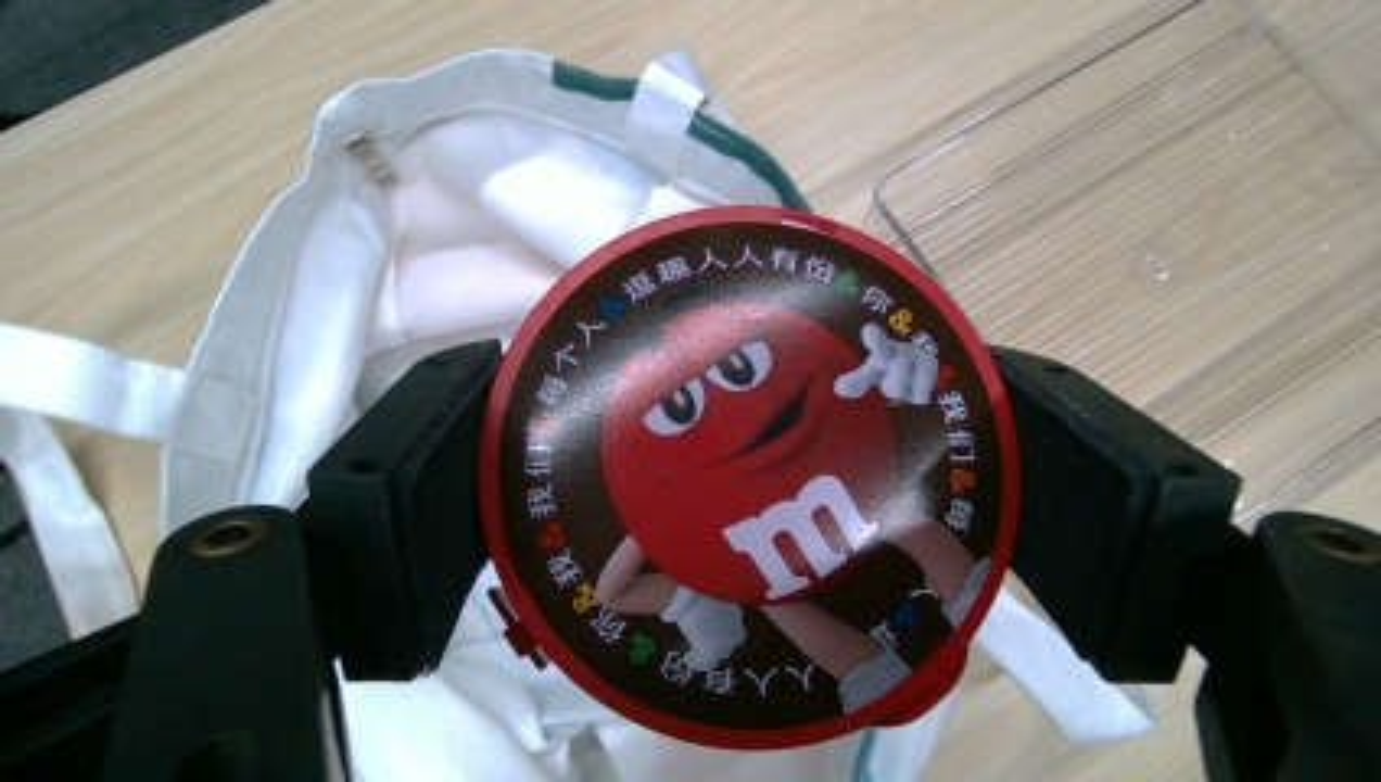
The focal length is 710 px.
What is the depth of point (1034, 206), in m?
0.330
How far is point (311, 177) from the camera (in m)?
0.250
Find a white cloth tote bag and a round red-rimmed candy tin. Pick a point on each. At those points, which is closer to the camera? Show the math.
White cloth tote bag: at (490, 161), depth ≈ 29.1 cm
Round red-rimmed candy tin: at (750, 441), depth ≈ 8.3 cm
Compare the depths: 8.3 < 29.1
Answer: round red-rimmed candy tin
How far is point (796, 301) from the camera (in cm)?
8.4
